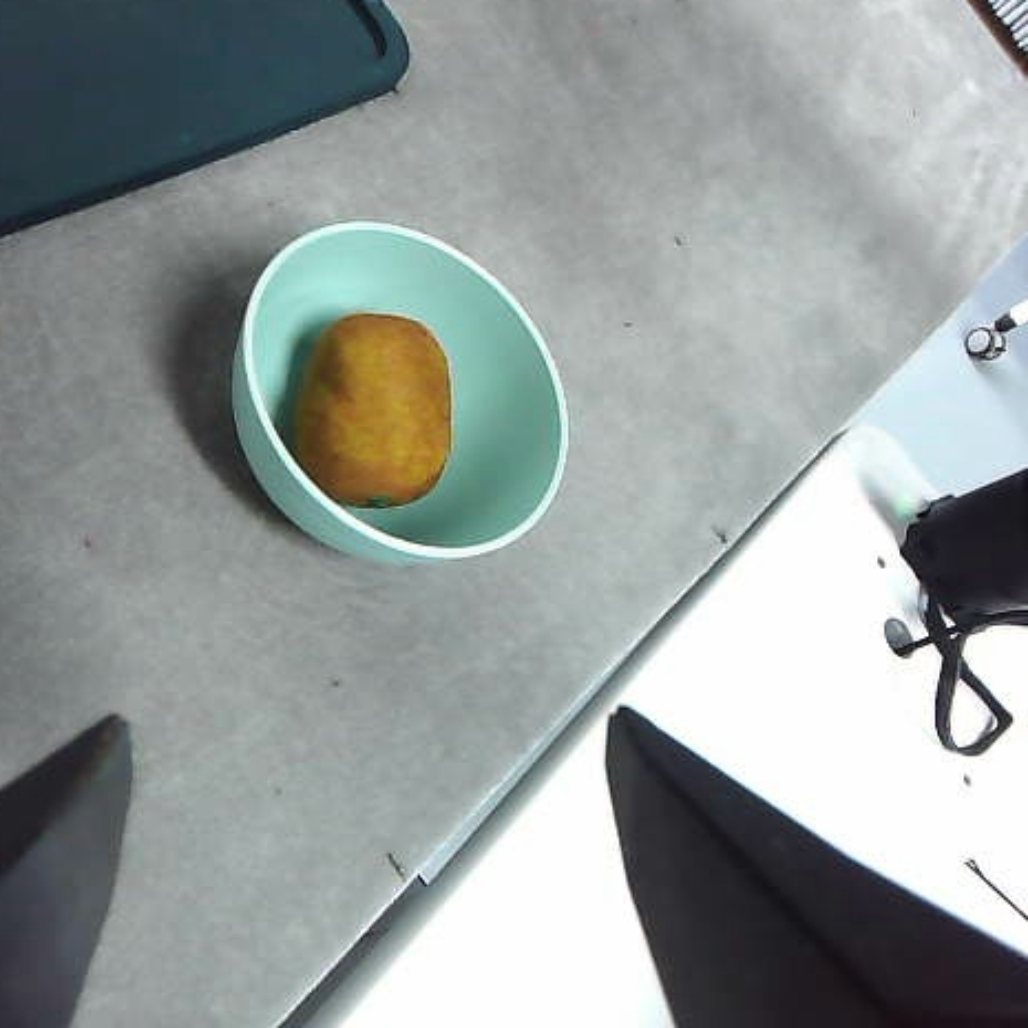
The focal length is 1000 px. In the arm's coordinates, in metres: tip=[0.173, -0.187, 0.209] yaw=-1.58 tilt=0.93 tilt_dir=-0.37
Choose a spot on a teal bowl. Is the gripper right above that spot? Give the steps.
Teal bowl: pixel (500, 507)
Spot straight below the gripper: (87, 904)
Offset right in the picture ≈ 0.117 m
Offset up in the picture ≈ 0.128 m
Picture right, in the arm's axes = (cos(yaw), sin(yaw)) = (cos(-1.58), sin(-1.58)) = (-0.009, -1.000)
Picture up, in the arm's axes = (-sin(yaw), cos(yaw)) = (1.000, -0.009)
Move = offset right * picture right + offset up * picture up = 0.117 * (-0.009, -1.000) + 0.128 * (1.000, -0.009) = (0.127, -0.118) m
New position = tip + move = (0.173, -0.187) + (0.127, -0.118) = (0.300, -0.305) m
Distance to move = sqrt(0.127^2 + (-0.118)^2) = 0.173 m
Lined up (within 0.02 m)? 0.173 >= 0.02, so no
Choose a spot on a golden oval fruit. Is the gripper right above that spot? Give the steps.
Golden oval fruit: pixel (370, 405)
Spot straight below the gripper: (87, 904)
Offset right in the picture ≈ 0.063 m
Offset up in the picture ≈ 0.150 m
Picture right, in the arm's axes = (cos(yaw), sin(yaw)) = (cos(-1.58), sin(-1.58)) = (-0.009, -1.000)
Picture up, in the arm's axes = (-sin(yaw), cos(yaw)) = (1.000, -0.009)
Move = offset right * picture right + offset up * picture up = 0.063 * (-0.009, -1.000) + 0.150 * (1.000, -0.009) = (0.149, -0.064) m
New position = tip + move = (0.173, -0.187) + (0.149, -0.064) = (0.322, -0.251) m
Distance to move = sqrt(0.149^2 + (-0.064)^2) = 0.162 m
Lined up (within 0.02 m)? 0.162 >= 0.02, so no
